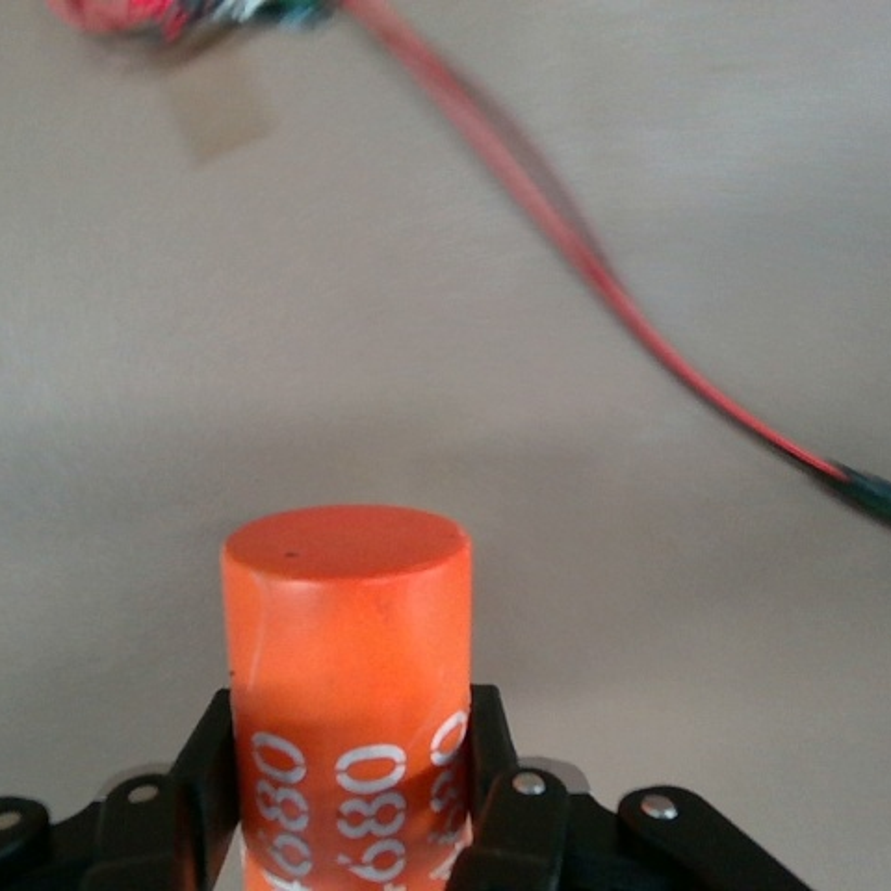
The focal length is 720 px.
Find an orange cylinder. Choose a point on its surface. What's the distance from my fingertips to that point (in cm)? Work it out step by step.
Where the fingertips would meet: pixel (357, 725), depth ≈ 16.4 cm
Orange cylinder: pixel (349, 594), depth ≈ 11.5 cm
Ahead = object depth − fingertip depth = 11.5 − 16.4 = -4.9 cm
Right of the fingertips ≈ 0.2 cm
Down from the fingertips ≈ -4.0 cm
Straight-line distance = √(ahead² + right² + down²) = √((-4.9)² + 0.2² + (-4.0)²) = 6.3 cm
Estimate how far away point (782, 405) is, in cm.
20.3
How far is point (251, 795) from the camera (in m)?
0.130
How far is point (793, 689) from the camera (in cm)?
21.9
